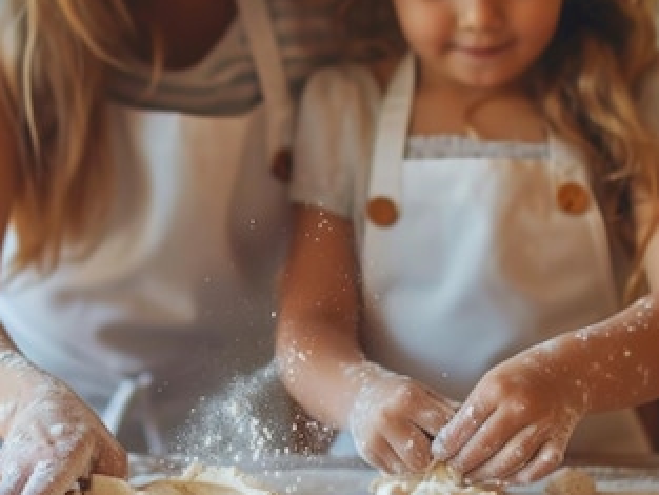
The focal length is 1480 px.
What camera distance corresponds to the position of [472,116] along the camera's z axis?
1114 millimetres

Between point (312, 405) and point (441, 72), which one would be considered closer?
point (312, 405)

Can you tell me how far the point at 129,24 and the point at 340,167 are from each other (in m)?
0.19

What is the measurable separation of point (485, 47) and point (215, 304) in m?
0.27

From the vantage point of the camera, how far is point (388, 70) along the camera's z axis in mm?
1141

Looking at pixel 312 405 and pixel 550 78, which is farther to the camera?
pixel 550 78

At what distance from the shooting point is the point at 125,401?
1.10m

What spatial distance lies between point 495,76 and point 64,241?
34 centimetres

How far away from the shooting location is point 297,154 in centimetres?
111

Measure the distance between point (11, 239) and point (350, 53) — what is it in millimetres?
299

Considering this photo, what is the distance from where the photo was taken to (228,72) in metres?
1.12

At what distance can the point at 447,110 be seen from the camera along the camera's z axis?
3.66 ft

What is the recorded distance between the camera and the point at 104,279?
112cm

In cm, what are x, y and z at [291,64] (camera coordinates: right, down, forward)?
(-3, -14, 113)

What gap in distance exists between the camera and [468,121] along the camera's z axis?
3.65 ft

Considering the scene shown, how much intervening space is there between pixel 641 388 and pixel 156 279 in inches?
14.8

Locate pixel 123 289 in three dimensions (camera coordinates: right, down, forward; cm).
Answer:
(-16, 3, 112)

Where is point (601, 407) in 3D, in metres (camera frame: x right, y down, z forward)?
(0.17, 0.10, 0.92)

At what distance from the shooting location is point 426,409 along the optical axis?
86 centimetres

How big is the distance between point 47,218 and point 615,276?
1.40 ft
